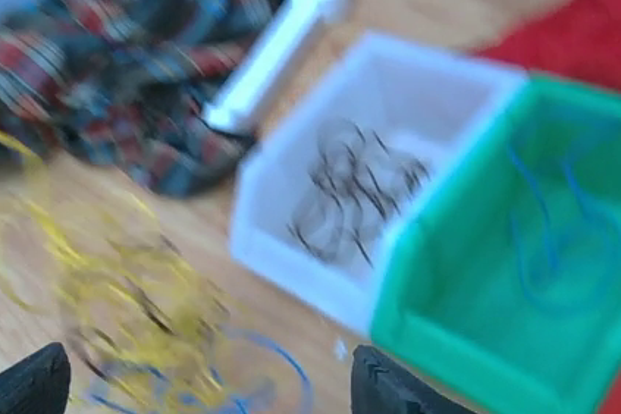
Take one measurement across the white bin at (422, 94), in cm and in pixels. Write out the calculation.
Physical size ≈ 18.8 cm
Edge pixels: (281, 287), (431, 47)
Size in pixels = √((431 - 281)² + (287 - 47)²) = 283 px
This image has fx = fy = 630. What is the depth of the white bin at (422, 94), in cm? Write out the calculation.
Distance from the camera = focal length · physical size / size in pixels = 630 · 18.8 / 283 = 41.9 cm
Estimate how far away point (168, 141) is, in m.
0.549
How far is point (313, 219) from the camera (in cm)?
46.1
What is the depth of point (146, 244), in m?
0.517
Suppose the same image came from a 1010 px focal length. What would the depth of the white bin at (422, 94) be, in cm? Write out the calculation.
Distance from the camera = focal length · physical size / size in pixels = 1010 · 18.8 / 283 = 67.1 cm
